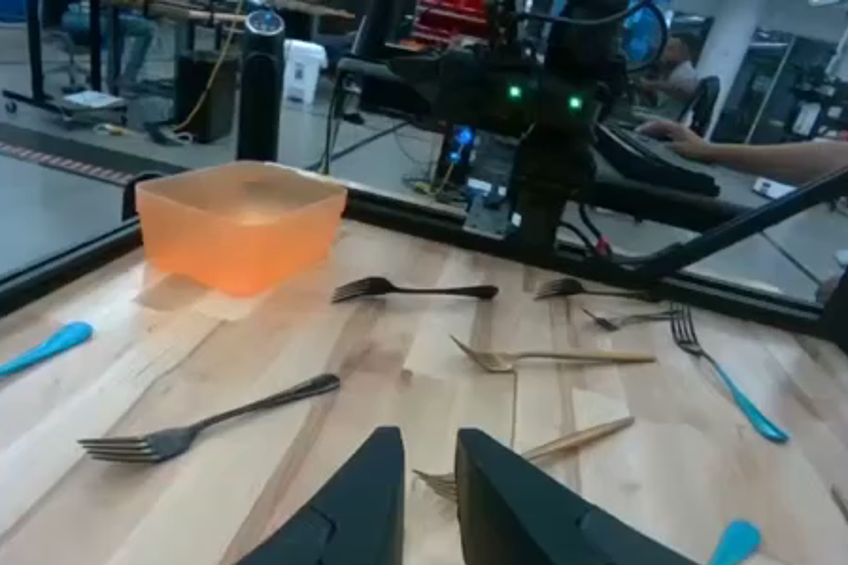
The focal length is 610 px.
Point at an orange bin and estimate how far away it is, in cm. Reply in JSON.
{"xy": [221, 242], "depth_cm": 51.0}
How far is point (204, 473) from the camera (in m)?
0.324
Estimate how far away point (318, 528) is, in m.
0.068
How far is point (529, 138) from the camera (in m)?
0.660
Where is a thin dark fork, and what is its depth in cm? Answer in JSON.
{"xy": [682, 320], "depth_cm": 65.5}
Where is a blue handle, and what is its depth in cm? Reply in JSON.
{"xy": [74, 333], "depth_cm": 41.1}
